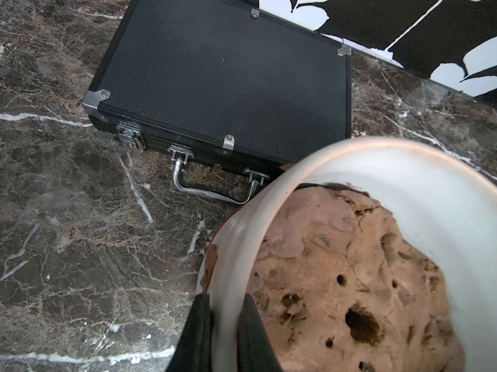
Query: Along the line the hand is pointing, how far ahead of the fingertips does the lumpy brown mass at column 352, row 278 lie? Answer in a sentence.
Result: For the fingertips to be even with the lumpy brown mass at column 352, row 278, the arm must advance 2.6 cm.
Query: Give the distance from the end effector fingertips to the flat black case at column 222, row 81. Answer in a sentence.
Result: The separation between the fingertips and the flat black case at column 222, row 81 measures 21.8 cm.
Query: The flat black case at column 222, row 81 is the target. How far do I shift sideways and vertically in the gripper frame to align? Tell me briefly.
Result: You'd move 0.2 cm to the left and 7.6 cm up.
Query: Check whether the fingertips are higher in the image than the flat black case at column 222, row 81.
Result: No.
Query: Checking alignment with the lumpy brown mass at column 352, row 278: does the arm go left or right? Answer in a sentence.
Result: To line up with the lumpy brown mass at column 352, row 278, the gripper must shift right.
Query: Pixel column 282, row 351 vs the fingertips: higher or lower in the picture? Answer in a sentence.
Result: In the picture, pixel column 282, row 351 appears lower than the fingertips.
